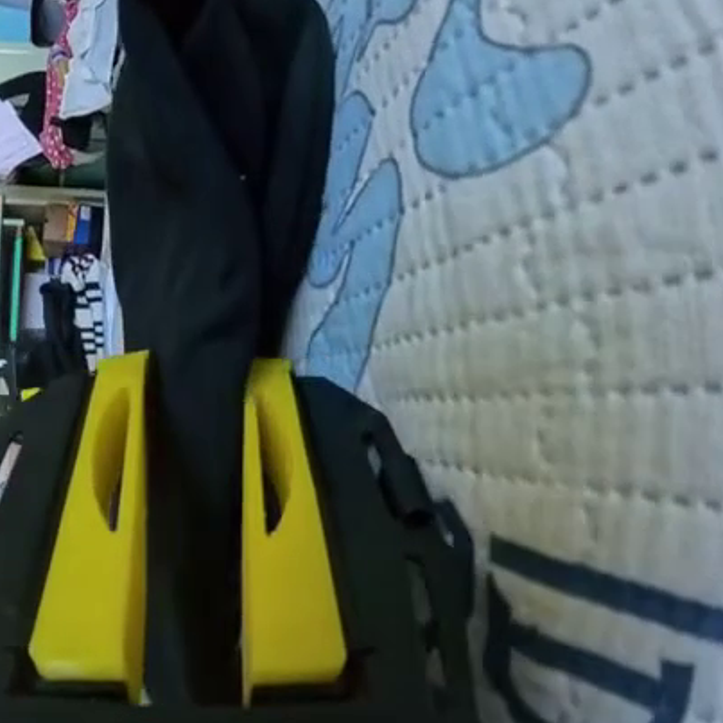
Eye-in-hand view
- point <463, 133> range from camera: 10.0 cm
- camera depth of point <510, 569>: 9.0 cm
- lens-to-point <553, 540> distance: 8.3 cm
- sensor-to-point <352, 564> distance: 7.4 cm
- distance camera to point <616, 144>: 7.3 cm
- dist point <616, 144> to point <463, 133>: 3.5 cm
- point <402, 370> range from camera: 11.9 cm
